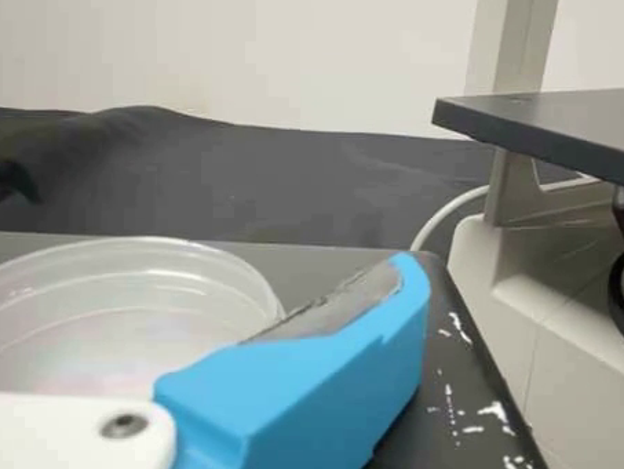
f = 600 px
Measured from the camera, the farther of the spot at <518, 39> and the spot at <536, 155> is the spot at <518, 39>.
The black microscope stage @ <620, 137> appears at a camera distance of 213 mm.
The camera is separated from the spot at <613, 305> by 267 mm.
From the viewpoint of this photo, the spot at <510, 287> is 316 mm away.
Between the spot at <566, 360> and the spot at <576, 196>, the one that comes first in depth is the spot at <566, 360>.
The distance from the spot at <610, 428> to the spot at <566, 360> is 32 mm.
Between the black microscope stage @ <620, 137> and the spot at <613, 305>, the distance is 89 mm.
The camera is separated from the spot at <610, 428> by 260 mm.
